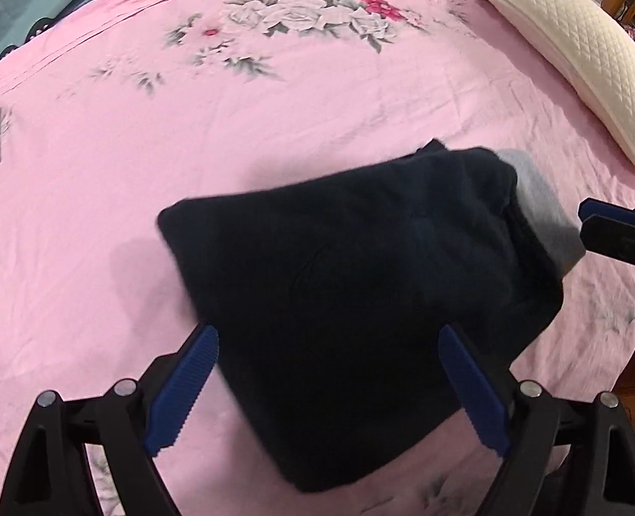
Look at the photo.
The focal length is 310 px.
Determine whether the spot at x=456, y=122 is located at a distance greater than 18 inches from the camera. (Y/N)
N
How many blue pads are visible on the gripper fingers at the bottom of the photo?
There are two blue pads on the gripper fingers at the bottom.
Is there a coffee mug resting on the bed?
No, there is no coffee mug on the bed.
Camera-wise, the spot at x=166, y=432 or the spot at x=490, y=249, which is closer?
the spot at x=166, y=432
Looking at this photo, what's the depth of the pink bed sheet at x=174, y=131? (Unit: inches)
9.0 inches
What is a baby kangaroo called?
A joey
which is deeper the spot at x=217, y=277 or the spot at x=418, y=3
the spot at x=418, y=3
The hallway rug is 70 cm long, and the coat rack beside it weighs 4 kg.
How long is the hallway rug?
The hallway rug is 70 cm long.
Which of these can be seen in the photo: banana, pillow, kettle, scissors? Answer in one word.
Pillow
